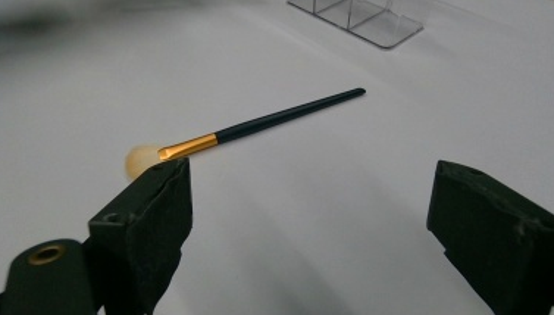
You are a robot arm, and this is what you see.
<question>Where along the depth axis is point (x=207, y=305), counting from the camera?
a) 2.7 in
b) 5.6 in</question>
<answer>b</answer>
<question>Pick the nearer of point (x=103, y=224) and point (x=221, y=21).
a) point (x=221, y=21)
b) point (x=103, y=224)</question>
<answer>b</answer>
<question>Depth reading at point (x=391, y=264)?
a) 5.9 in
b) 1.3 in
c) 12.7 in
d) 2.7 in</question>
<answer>a</answer>
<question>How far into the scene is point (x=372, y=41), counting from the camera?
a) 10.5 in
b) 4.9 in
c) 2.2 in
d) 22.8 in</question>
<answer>a</answer>
